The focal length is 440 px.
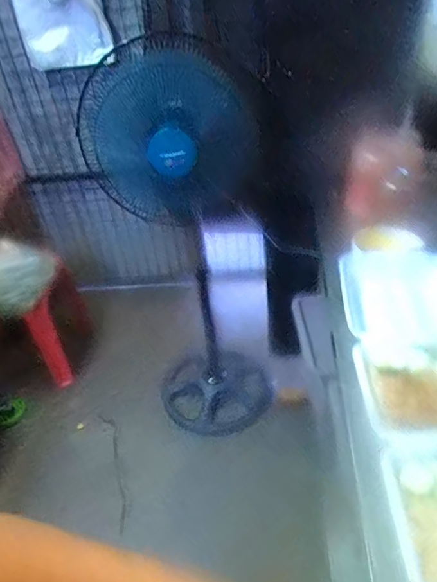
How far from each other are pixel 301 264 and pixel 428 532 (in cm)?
97.6

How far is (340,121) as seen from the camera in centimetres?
105.8

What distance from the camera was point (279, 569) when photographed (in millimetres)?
1200

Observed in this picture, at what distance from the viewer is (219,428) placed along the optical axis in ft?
4.852

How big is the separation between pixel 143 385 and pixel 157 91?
997 mm

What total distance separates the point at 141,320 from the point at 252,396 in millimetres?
540

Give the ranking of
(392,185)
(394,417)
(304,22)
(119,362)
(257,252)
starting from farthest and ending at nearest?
(257,252) > (119,362) > (304,22) > (392,185) > (394,417)

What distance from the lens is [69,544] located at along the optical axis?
33.3 centimetres

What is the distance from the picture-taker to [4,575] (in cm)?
31.0

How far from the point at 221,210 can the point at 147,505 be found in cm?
94.1

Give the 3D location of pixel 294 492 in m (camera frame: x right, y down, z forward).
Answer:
(0.222, 0.593, 1.287)

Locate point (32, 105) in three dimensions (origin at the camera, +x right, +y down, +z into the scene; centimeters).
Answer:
(-71.9, -71.6, 169.0)

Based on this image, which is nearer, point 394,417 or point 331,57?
point 394,417

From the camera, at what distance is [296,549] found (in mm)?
1219

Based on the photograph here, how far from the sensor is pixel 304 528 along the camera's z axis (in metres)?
1.231

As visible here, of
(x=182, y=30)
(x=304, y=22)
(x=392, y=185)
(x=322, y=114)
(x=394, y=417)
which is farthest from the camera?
(x=182, y=30)

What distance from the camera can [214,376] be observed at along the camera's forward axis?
61.75 inches

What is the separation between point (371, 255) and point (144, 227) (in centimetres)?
123.9

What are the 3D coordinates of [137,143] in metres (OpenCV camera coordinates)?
(-0.227, -0.413, 1.224)

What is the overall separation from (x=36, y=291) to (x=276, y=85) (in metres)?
1.048

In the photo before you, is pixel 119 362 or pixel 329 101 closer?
pixel 329 101

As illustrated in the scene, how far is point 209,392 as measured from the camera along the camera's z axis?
5.071ft

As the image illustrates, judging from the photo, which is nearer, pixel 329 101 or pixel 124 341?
pixel 329 101
